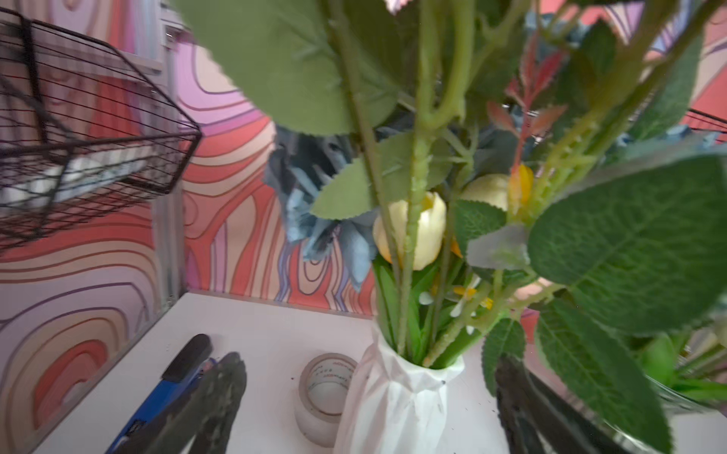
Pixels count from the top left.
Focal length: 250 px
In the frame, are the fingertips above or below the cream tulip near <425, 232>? below
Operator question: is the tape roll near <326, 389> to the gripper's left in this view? yep
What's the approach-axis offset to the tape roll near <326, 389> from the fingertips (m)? approximately 0.18 m
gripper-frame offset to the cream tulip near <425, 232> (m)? 0.03 m to the right, 0.03 m up and 0.04 m forward
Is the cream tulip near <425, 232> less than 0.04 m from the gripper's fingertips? nope
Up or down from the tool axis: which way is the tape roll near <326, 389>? down
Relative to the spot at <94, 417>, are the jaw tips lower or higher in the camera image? higher
